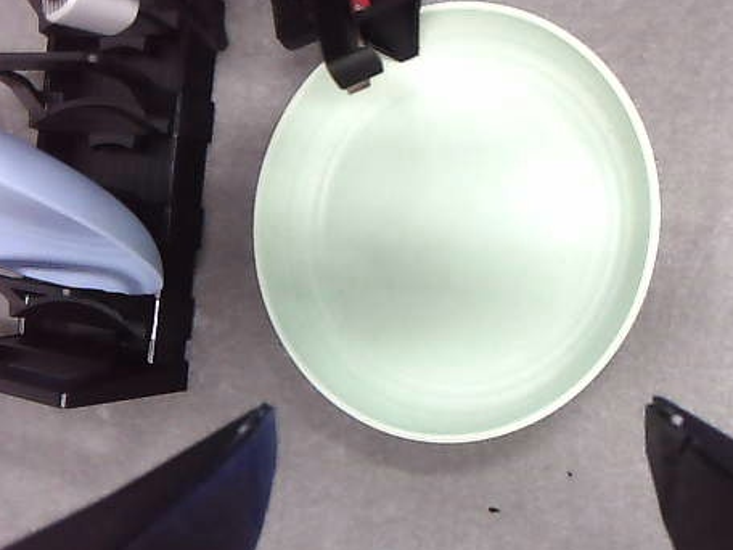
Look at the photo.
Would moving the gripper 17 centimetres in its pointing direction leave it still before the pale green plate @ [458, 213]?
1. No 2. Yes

2

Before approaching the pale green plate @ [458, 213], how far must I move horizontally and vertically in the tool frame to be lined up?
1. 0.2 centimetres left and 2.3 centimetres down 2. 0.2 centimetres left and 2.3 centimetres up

1

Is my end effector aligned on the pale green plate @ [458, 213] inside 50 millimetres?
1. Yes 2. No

1

